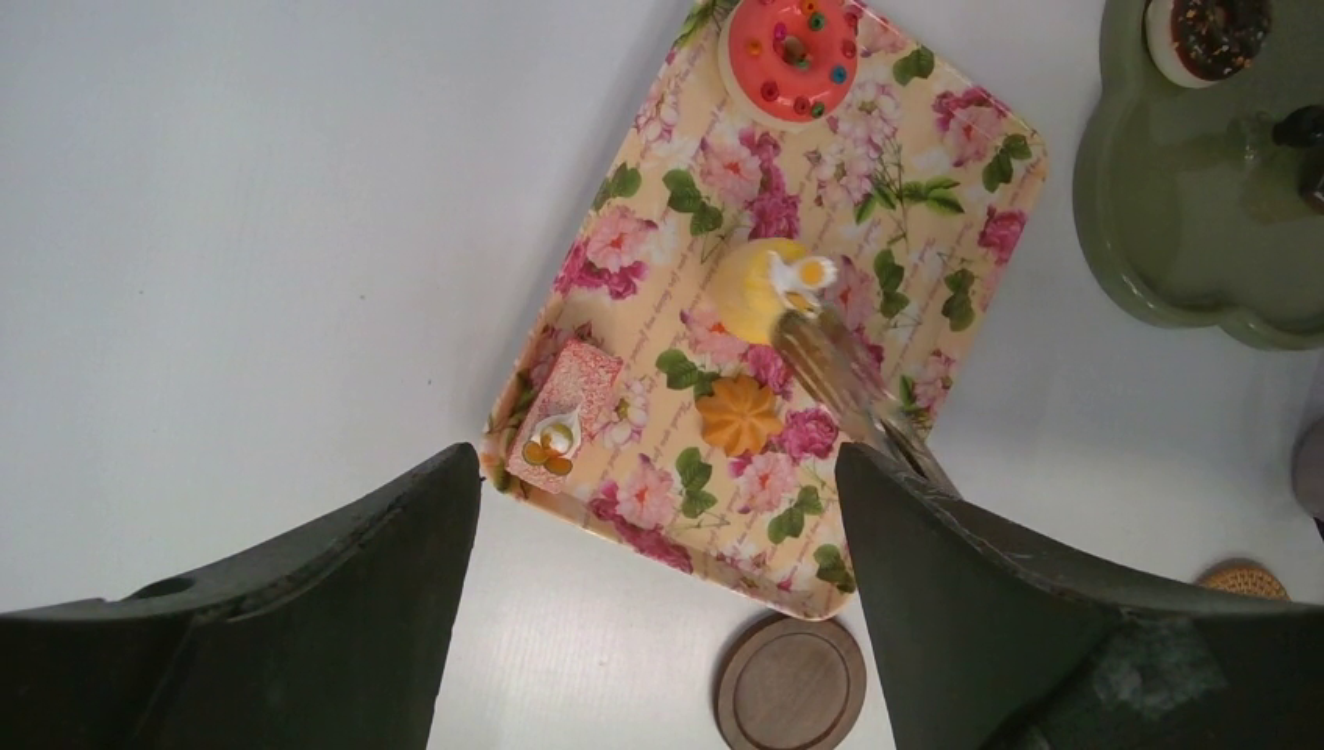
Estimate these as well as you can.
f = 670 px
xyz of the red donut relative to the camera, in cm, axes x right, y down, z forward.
(5.7, -15.8, 31.0)

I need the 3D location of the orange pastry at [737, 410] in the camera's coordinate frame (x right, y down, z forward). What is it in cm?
(3.6, 1.6, 33.5)

